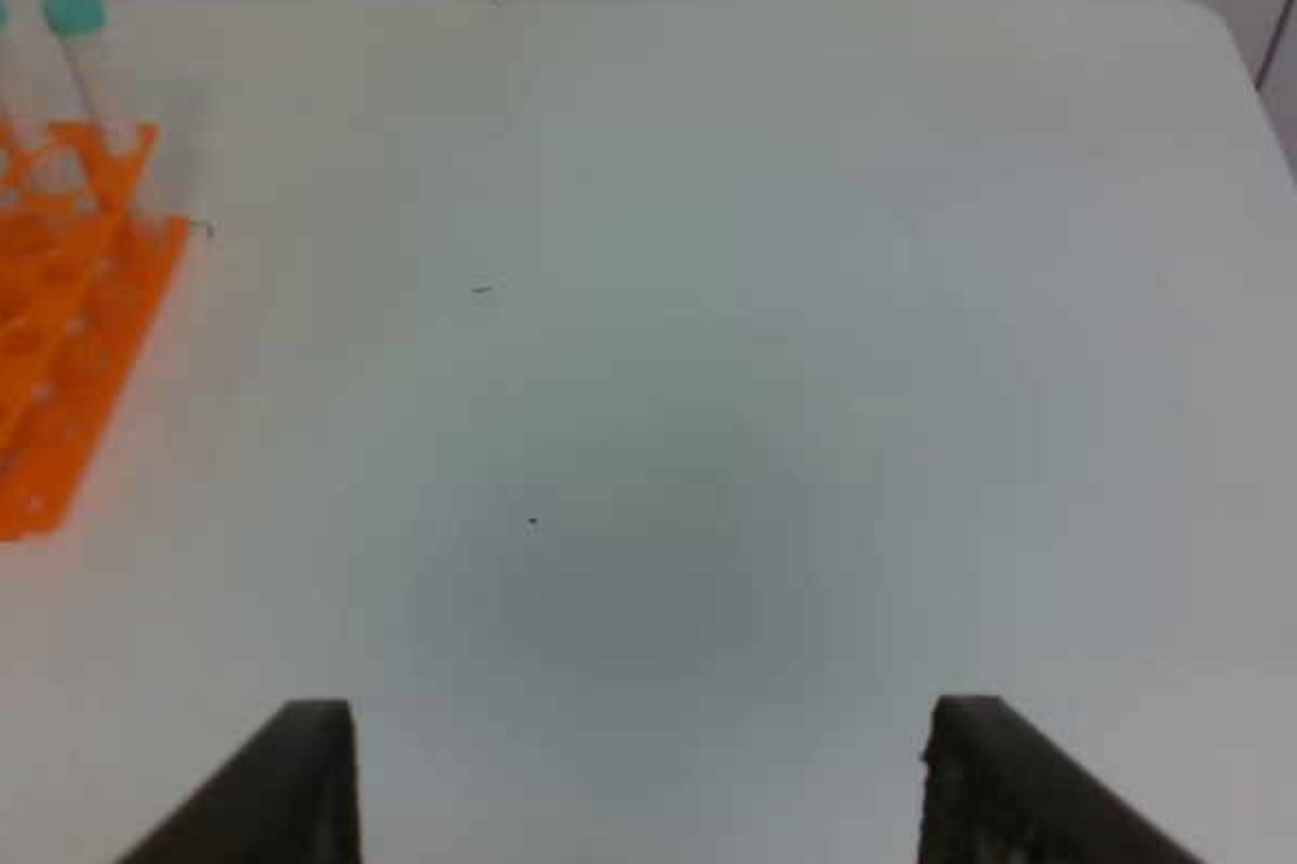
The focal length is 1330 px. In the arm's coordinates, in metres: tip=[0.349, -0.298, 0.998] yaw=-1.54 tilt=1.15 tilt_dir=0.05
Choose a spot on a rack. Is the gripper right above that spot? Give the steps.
Rack: pixel (1, 341)
Where the gripper would land: below the image
Offset right in the image ≈ -0.197 m
Offset up in the image ≈ 0.273 m
Image right, in the arm's axes = (cos(yaw), sin(yaw)) = (cos(-1.54), sin(-1.54)) = (0.031, -1.000)
Image up, in the arm's axes = (-sin(yaw), cos(yaw)) = (1.000, 0.031)
Move = offset right × image right + offset up × image up = -0.197 × (0.031, -1.000) + 0.273 × (1.000, 0.031) = (0.267, 0.205) m
Target = tip + move = (0.349, -0.298) + (0.267, 0.205) = (0.616, -0.093) m
Length of the move = √(0.267² + 0.205²) = 0.337 m
Lined up (within 0.02 m)? 0.337 ≥ 0.02, so no
